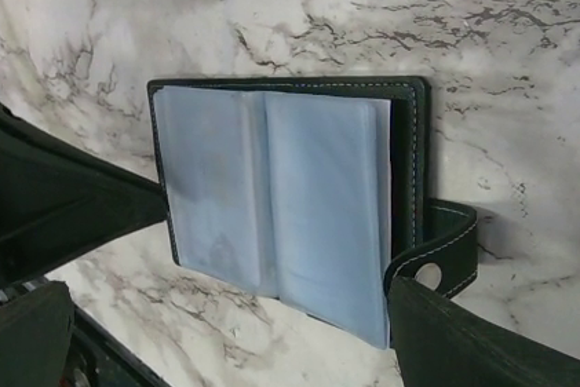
Q: how far forward must the claw go to be level with the card holder near (434, 247)
Report lengths in millimetres.
A: 13 mm
Q: To grab the card holder near (434, 247), do I steer left or right?
A: right
